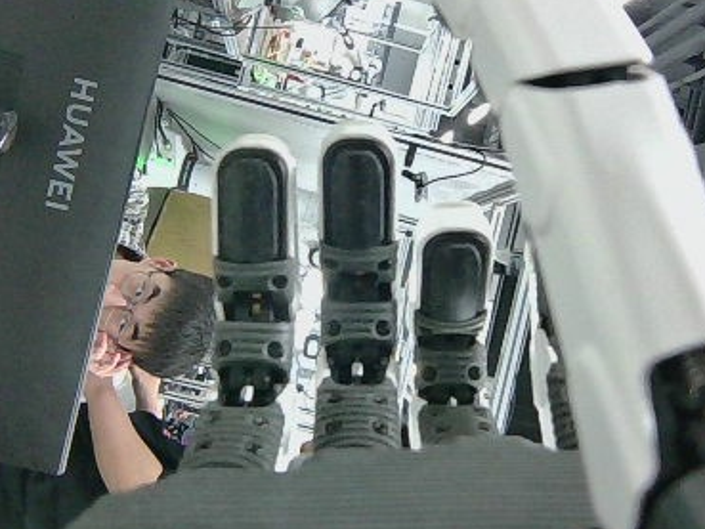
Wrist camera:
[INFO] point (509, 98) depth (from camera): 10.0 centimeters
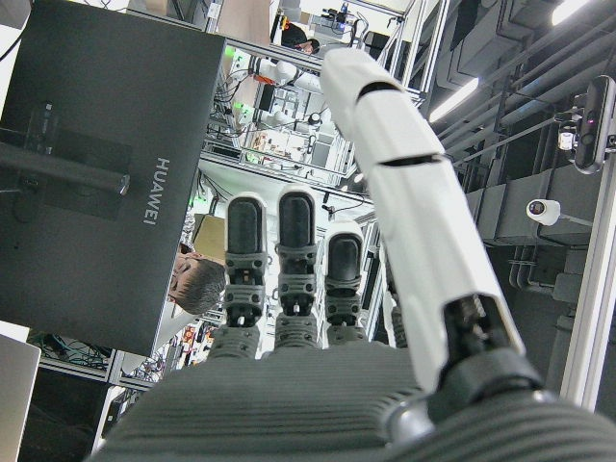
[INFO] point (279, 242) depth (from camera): 20.9 centimeters
